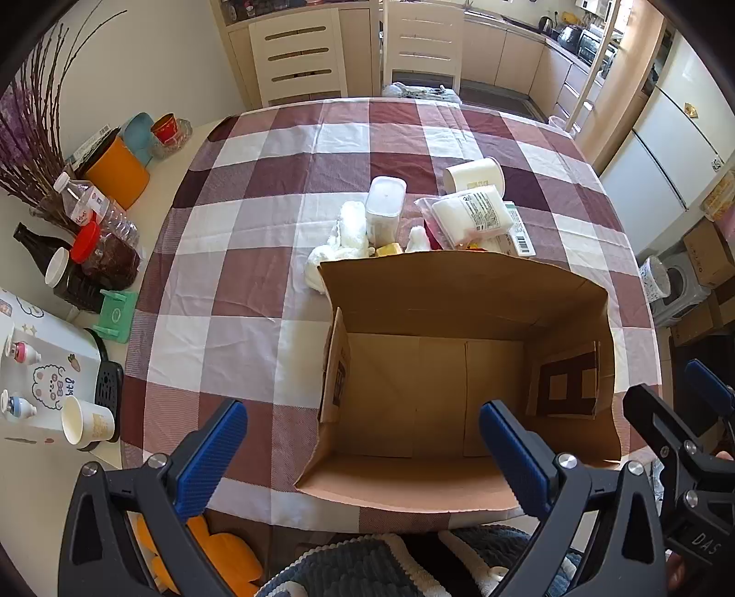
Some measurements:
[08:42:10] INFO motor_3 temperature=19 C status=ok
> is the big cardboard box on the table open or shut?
it's open, and you can see right inside it.
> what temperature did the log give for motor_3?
the log gave 19 C for motor_3.
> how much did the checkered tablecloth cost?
can't tell from a photo
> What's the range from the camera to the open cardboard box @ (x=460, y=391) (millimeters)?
Approximately 273 mm.
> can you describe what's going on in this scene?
a table with a checkered cloth has a cardboard box on it, with some containers and packages grouped behind the box. dark gripper arms with blue pads reach in from the bottom of the view. there are chairs and a kitchen in the background, and bottles and other household items off to the left.
